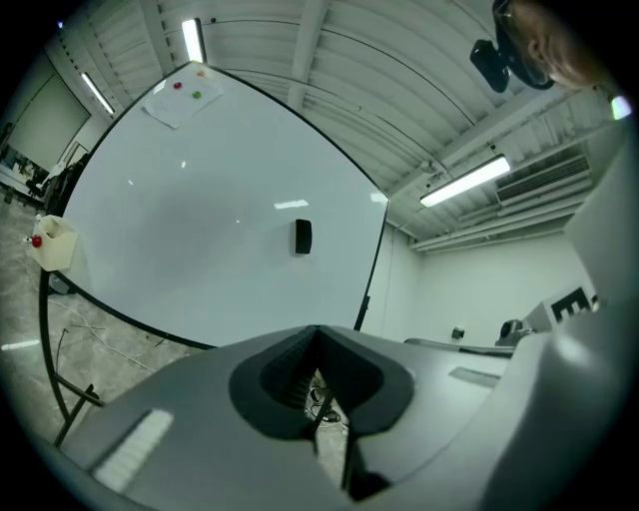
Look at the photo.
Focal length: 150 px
The eraser at pixel [303, 237] lies at roughly 45.4 centimeters from the camera.
The spot at pixel [393, 284] and the eraser at pixel [303, 237] are 262.7 centimeters apart.
Between the spot at pixel [198, 232] and the spot at pixel [288, 251], the distance is 25.2 centimeters.
Measured from the camera, the spot at pixel [345, 262] sits behind the spot at pixel [198, 232] by 27.1 centimeters.
